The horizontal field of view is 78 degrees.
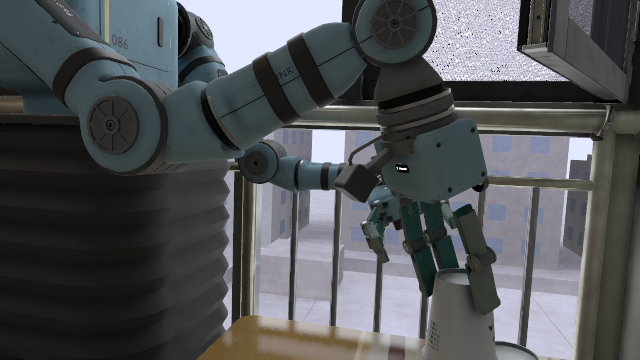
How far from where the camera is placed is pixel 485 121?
0.874 metres

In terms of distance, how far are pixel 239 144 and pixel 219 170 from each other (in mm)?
330

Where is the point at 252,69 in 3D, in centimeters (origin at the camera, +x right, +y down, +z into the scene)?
(-5.5, -9.0, 32.3)

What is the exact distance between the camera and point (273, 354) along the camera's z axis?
0.535 m

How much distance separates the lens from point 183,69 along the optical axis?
30.48 inches

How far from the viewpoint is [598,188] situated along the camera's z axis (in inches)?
33.05

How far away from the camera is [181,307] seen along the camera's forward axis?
0.584m

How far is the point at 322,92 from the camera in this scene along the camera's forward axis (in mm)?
316

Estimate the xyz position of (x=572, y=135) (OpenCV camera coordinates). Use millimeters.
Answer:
(561, -99, 884)

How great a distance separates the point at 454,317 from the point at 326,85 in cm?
22.8

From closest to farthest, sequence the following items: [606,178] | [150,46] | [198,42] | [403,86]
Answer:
[403,86] < [150,46] < [198,42] < [606,178]

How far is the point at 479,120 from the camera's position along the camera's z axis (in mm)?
876

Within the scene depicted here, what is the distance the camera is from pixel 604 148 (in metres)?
0.830

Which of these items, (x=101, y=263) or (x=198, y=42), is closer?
(x=101, y=263)

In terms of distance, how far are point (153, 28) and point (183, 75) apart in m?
0.148

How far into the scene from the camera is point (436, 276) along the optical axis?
1.203 feet

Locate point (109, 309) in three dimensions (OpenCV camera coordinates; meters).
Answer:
(-0.258, 0.159, 0.488)

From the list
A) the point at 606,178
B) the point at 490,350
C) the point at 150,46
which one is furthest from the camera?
the point at 606,178

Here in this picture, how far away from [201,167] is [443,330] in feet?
1.335

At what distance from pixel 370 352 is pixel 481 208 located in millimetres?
493

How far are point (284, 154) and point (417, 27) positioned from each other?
0.565 m

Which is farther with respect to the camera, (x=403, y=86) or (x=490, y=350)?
(x=490, y=350)

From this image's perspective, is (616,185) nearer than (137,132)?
No
